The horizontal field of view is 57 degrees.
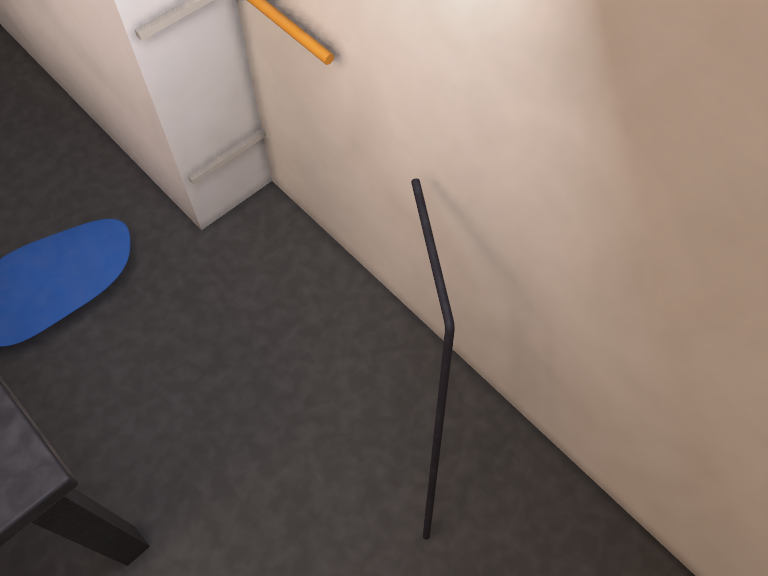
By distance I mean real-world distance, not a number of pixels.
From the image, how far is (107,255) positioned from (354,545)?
3.838 ft

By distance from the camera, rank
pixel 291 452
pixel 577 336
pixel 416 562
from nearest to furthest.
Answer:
pixel 577 336 < pixel 416 562 < pixel 291 452

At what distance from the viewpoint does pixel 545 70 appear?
1.125 m

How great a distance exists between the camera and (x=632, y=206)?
46.00 inches

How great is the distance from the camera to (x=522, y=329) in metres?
1.734

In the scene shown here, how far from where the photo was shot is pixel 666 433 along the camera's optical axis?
1529mm

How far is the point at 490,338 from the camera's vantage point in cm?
190.6

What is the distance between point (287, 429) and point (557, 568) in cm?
82.2

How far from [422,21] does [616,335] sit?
0.722 m

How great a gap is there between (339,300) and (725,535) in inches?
48.23

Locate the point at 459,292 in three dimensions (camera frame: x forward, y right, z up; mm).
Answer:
(1873, 200, -12)

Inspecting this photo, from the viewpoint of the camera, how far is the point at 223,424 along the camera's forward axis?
2035 mm

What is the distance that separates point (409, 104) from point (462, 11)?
1.054ft

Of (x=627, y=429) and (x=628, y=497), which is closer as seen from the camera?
(x=627, y=429)

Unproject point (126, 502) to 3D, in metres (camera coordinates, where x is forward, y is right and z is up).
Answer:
(1.926, -0.700, -0.583)

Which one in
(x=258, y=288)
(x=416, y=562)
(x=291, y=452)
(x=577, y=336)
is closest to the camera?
(x=577, y=336)

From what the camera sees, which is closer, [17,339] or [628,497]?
[628,497]

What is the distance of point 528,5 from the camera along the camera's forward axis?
42.02 inches

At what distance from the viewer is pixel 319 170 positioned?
2.076m

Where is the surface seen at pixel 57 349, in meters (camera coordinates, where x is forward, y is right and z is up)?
(2.137, -0.985, -0.185)

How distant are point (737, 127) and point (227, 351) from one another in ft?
5.207

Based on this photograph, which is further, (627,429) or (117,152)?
(117,152)

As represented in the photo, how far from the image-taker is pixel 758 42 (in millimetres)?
833
